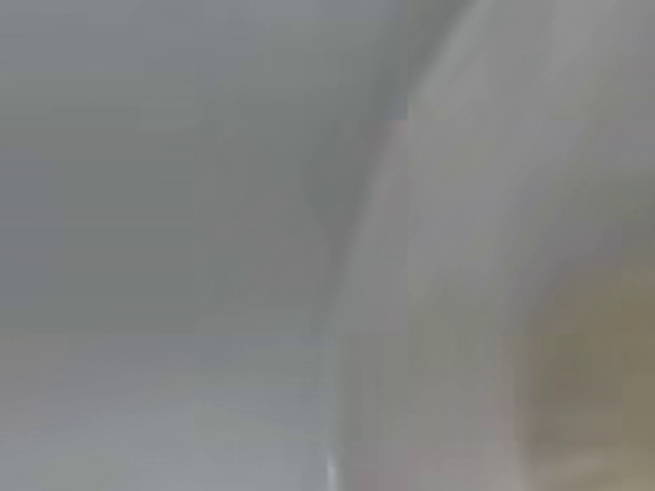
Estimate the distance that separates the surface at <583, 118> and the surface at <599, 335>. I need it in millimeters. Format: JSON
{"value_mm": 53}
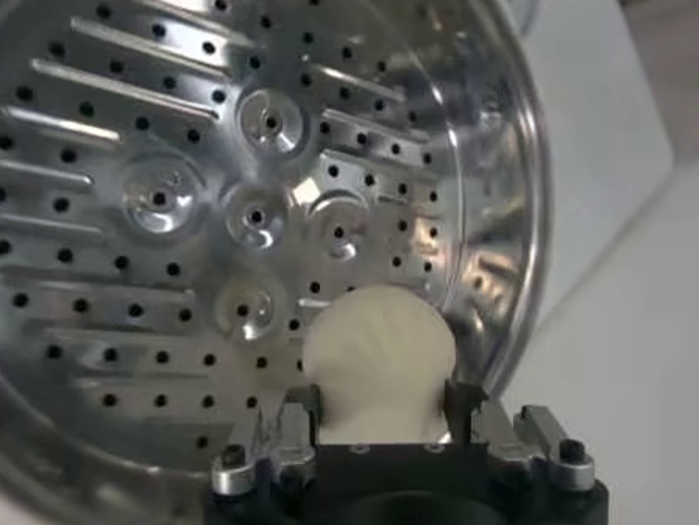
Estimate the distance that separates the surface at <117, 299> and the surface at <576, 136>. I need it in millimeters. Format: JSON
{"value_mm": 538}
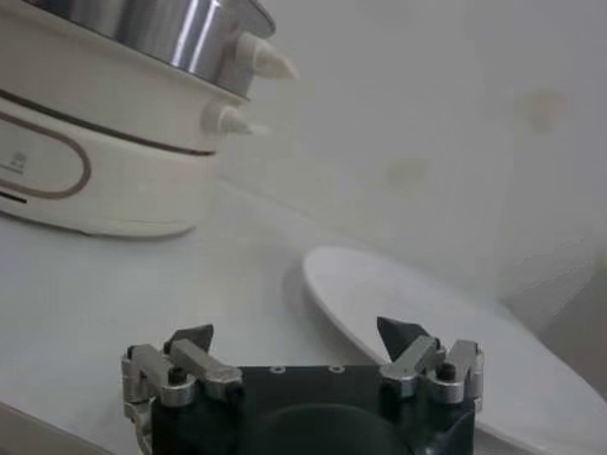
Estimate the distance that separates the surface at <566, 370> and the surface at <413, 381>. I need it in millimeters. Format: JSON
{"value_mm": 409}
